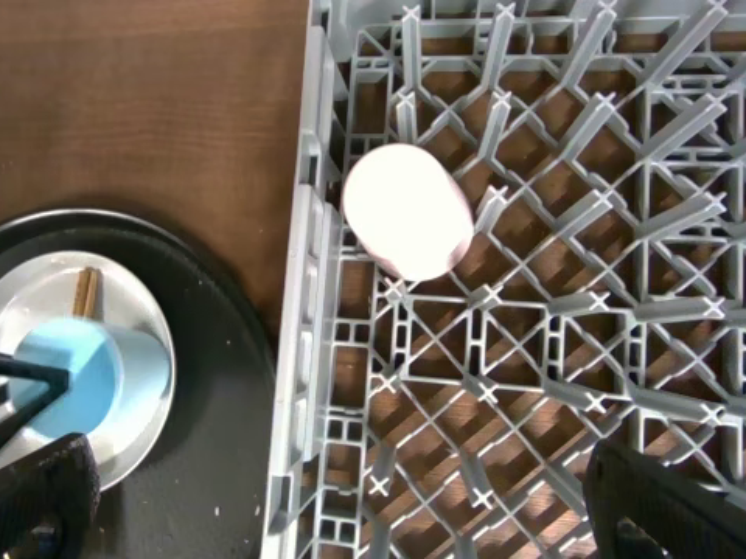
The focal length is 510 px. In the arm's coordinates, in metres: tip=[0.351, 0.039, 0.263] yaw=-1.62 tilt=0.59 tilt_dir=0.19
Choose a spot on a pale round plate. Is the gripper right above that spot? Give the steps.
Pale round plate: at (28, 300)
Where the gripper would land: (393, 382)
Gap right in the image ≈ -0.297 m
Gap up in the image ≈ 0.059 m
Image right, in the arm's axes = (cos(yaw), sin(yaw)) = (cos(-1.62), sin(-1.62)) = (-0.049, -0.999)
Image up, in the arm's axes = (-sin(yaw), cos(yaw)) = (0.999, -0.049)
Move = gap right × image right + gap up × image up = -0.297 × (-0.049, -0.999) + 0.059 × (0.999, -0.049) = (0.073, 0.294) m
Goal = tip + move = (0.351, 0.039) + (0.073, 0.294) = (0.424, 0.333) m
Distance to move = √(0.073² + 0.294²) = 0.303 m
Lined up (within 0.02 m)? 0.303 ≥ 0.02, so no
